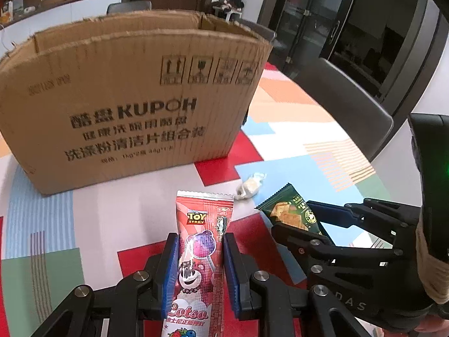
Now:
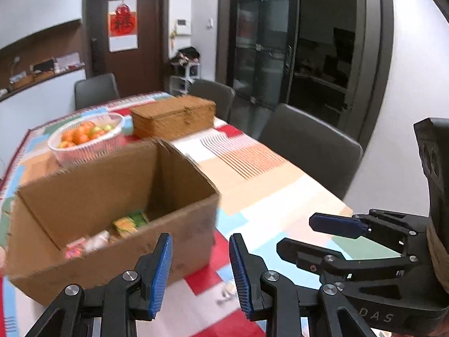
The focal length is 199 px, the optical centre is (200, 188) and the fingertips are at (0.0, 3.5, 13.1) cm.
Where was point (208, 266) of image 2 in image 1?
[225, 159]
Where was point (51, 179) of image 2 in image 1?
[74, 25]
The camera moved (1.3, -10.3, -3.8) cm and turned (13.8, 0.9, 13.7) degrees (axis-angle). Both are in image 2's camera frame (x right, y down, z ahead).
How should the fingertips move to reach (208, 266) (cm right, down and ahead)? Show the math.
Same point in image 1: (225, 159)
Lens distortion: too large to triangulate
Depth by eye ≈ 28.9 cm
Right of the camera ≈ 1.3 cm
Down from the camera ≈ 11.9 cm
Offset = (right, down, depth) − fingertips = (1.3, 11.9, 28.9) − (0.0, 3.5, 13.1) = (1.3, 8.4, 15.8) cm
Would closing now pinch that exact spot? no
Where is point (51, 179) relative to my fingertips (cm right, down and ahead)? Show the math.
Same point in image 1: (74, 25)
Lens distortion: too large to triangulate
Depth by eye ≈ 21.1 cm
Right of the camera ≈ -19.8 cm
Down from the camera ≈ -1.2 cm
Offset = (right, down, depth) − fingertips = (-19.8, -1.2, 21.1) − (0.0, 3.5, 13.1) = (-19.8, -4.7, 8.0) cm
Would closing now pinch that exact spot? no
